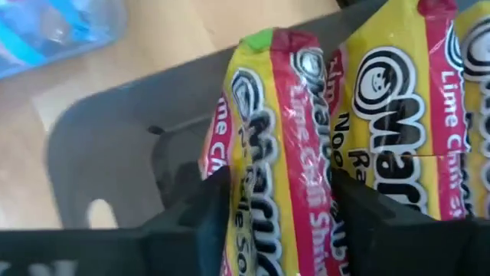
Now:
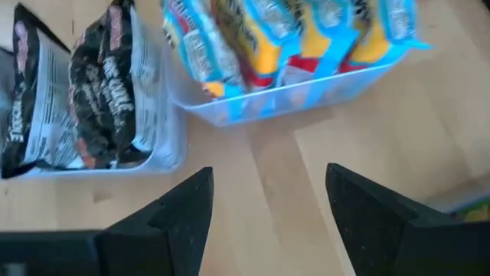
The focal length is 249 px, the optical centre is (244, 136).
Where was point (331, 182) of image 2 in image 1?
on the gripper
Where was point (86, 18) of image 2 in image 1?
out of view
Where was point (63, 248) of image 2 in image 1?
on the gripper
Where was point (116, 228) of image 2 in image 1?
on the gripper
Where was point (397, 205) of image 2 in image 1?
on the gripper
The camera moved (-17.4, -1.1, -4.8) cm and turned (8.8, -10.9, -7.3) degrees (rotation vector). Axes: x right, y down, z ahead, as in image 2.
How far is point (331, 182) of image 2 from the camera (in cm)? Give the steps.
In image 1: it moves with the camera, so can't triangulate
Estimated depth ~ 10.0 cm
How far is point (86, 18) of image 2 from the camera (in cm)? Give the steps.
In image 1: out of view, so can't triangulate
Estimated depth ~ 35.7 cm
